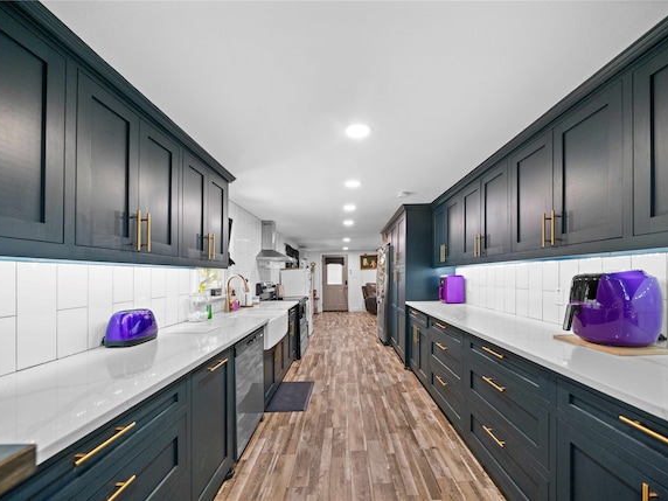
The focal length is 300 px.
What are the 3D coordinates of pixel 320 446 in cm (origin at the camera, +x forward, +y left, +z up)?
(239, 10, -155)

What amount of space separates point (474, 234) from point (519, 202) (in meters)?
0.76

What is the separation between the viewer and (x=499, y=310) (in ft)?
9.90

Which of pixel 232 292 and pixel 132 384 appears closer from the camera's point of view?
pixel 132 384

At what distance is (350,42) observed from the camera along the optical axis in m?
1.25

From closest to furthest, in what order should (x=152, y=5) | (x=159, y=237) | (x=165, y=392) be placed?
(x=152, y=5) → (x=165, y=392) → (x=159, y=237)

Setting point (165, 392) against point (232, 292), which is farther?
point (232, 292)

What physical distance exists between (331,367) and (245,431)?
87.8 inches

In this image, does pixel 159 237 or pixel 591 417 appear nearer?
pixel 591 417

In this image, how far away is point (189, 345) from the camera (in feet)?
5.95

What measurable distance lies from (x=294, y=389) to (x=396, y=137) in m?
2.97

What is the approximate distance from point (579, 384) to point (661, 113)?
1122 mm

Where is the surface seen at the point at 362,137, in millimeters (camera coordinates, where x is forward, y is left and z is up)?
(2120, -205, 795)

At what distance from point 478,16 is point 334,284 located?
10.7 m

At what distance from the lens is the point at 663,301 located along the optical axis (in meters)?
1.48

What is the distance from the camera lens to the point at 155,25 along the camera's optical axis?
116 cm

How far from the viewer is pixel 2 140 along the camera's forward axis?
39.4 inches

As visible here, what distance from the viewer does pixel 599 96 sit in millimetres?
1448

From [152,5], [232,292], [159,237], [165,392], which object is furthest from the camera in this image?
[232,292]

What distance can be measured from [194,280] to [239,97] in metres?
1.87

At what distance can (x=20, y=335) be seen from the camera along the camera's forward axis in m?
1.31

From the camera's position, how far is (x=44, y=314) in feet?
4.67

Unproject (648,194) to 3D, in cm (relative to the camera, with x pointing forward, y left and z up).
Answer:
(121, -129, 23)
